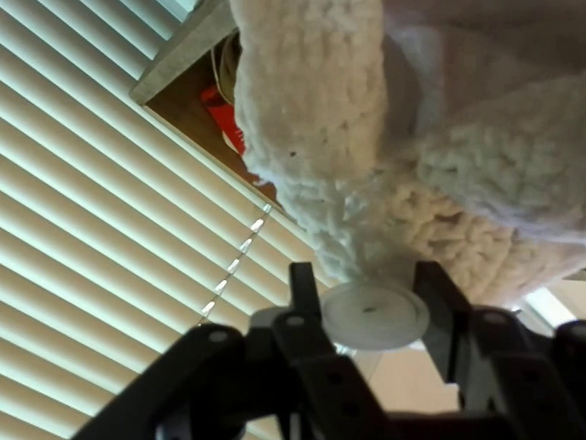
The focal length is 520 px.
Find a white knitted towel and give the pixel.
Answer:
[313,72]

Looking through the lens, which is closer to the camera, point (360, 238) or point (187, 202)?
point (360, 238)

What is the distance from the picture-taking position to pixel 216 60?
0.311m

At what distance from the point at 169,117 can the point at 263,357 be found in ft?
0.762

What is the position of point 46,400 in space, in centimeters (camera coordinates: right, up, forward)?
(-16.8, -12.3, 35.0)

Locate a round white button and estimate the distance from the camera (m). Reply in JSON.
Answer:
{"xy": [375, 315], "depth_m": 0.147}

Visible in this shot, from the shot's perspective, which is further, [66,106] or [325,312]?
[66,106]

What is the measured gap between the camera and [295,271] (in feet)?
0.516

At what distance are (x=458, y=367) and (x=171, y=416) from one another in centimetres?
7.7

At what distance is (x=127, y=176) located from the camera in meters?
0.370

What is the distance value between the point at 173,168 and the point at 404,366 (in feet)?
0.943

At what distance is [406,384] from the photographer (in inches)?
19.82

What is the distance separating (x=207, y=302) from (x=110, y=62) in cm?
18.9

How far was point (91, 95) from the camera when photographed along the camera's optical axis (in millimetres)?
355

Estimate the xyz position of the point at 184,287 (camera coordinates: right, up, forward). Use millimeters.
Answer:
(-83, -51, 396)

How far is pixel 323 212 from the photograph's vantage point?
0.514 feet

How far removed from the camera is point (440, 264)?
0.523 feet

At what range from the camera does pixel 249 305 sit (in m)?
0.426

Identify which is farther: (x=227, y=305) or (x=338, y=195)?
(x=227, y=305)
